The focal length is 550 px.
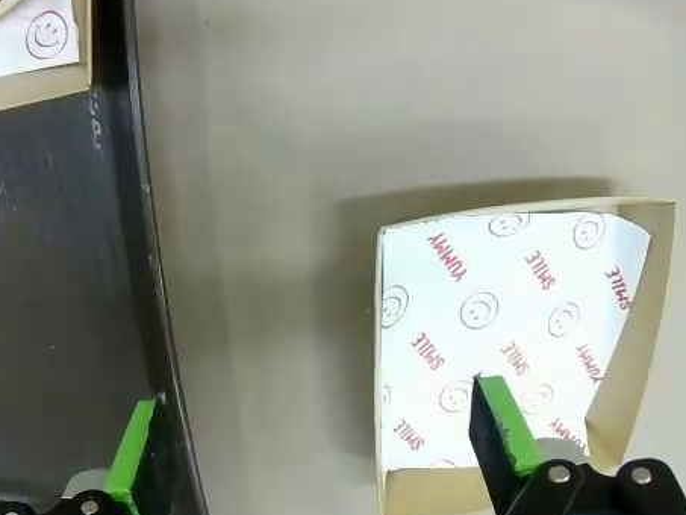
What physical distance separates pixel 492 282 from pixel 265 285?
0.096m

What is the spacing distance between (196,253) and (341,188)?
0.061 meters

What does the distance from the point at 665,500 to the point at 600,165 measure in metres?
0.172

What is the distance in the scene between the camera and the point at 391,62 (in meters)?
0.194

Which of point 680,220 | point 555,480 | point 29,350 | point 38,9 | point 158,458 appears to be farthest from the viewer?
point 680,220

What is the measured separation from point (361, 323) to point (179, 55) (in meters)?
0.128

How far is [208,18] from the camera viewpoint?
178 millimetres

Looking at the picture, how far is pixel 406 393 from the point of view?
241 millimetres

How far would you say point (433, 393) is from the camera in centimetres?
24.3

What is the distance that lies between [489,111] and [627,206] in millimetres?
82

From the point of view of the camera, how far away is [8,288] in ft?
0.635

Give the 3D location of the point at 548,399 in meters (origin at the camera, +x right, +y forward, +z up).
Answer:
(0.104, 0.257, -0.072)

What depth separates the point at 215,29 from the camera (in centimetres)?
18.0

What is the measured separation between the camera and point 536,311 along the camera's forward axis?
9.40 inches

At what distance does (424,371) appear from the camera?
0.783 ft

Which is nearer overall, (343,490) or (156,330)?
(156,330)

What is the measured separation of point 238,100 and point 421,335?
0.123 metres

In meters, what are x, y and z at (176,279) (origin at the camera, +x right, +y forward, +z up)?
(-0.065, 0.208, -0.009)

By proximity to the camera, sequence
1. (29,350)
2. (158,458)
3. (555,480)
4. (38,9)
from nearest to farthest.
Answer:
(555,480) → (158,458) → (38,9) → (29,350)

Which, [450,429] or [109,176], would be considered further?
[450,429]

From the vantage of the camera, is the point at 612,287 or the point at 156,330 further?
the point at 612,287

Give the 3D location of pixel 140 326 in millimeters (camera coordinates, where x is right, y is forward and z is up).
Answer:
(-81, 208, -28)

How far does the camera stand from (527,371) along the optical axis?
249 millimetres
